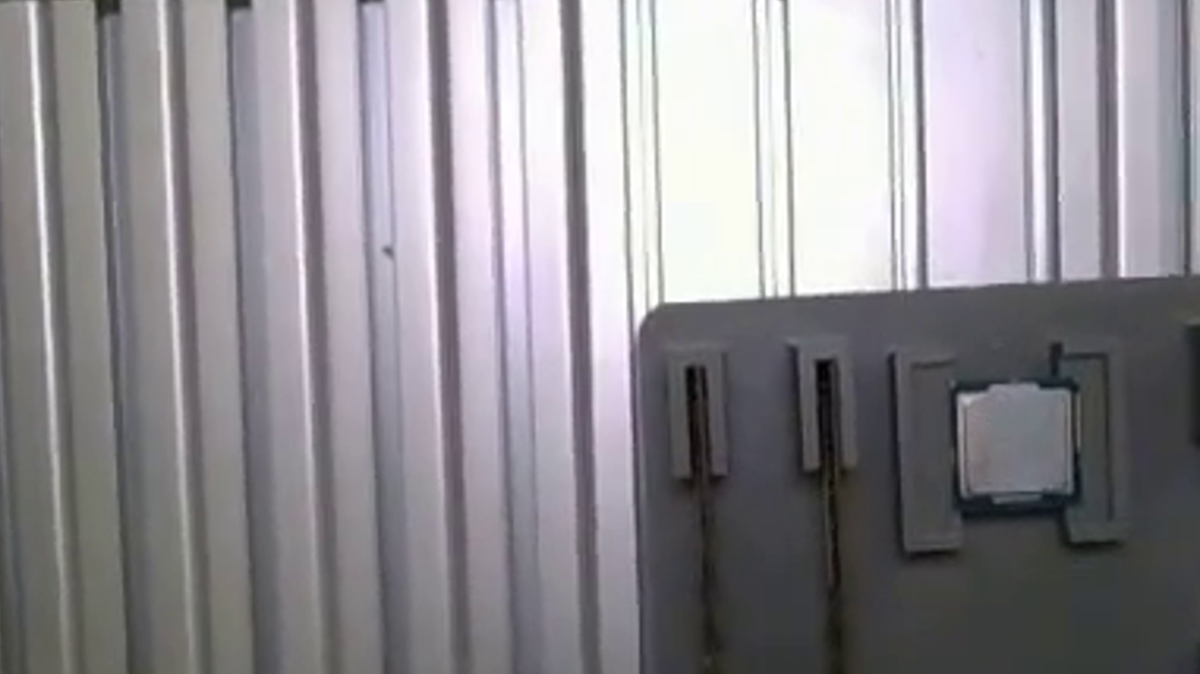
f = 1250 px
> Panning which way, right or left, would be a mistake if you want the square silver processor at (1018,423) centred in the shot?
Left
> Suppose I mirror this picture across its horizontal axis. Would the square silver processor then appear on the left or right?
Right
